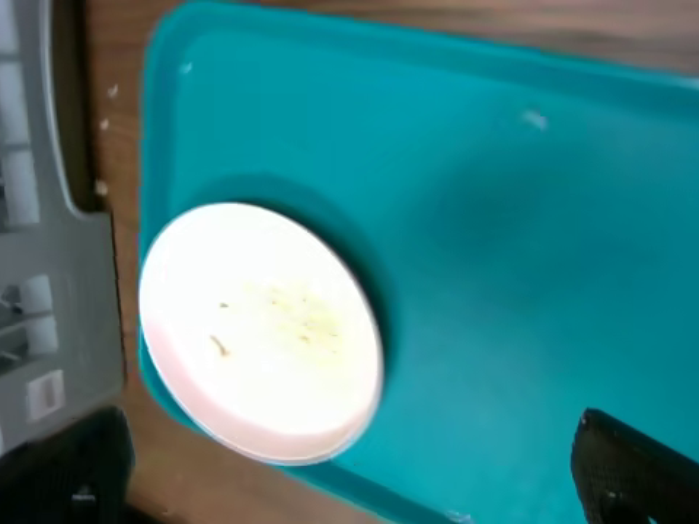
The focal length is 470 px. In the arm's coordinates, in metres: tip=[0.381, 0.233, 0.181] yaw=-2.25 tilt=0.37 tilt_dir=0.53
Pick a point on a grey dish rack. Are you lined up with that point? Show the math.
Grey dish rack: at (6, 357)
Where the gripper would land: (466, 231)
Offset right in the picture ≈ -0.287 m
Offset up in the picture ≈ -0.097 m
Picture right, in the arm's axes = (cos(yaw), sin(yaw)) = (cos(-2.25), sin(-2.25)) = (-0.628, -0.778)
Picture up, in the arm's axes = (-sin(yaw), cos(yaw)) = (0.778, -0.628)
Move = offset right · picture right + offset up · picture up = -0.287 · (-0.628, -0.778) + (-0.097) · (0.778, -0.628) = (0.105, 0.284) m
Target = tip + move = (0.381, 0.233) + (0.105, 0.284) = (0.486, 0.517) m
Length of the move = √(0.105² + 0.284²) = 0.303 m
Lined up (within 0.02 m)? 0.303 ≥ 0.02, so no
